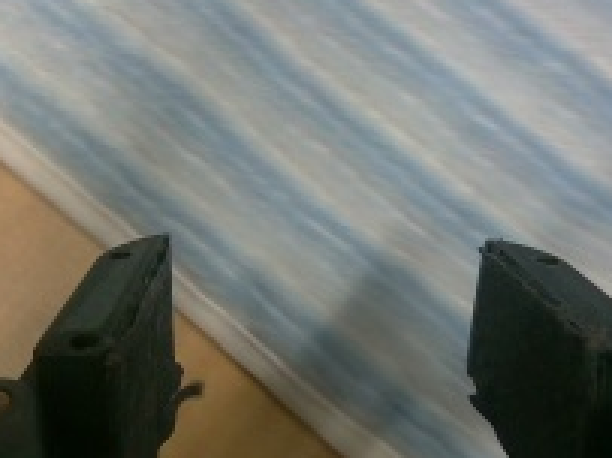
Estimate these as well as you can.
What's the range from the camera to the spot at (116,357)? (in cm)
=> 7.0 centimetres
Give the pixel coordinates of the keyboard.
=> I can't spot any keyboard.
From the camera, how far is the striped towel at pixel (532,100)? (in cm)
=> 14.0 centimetres
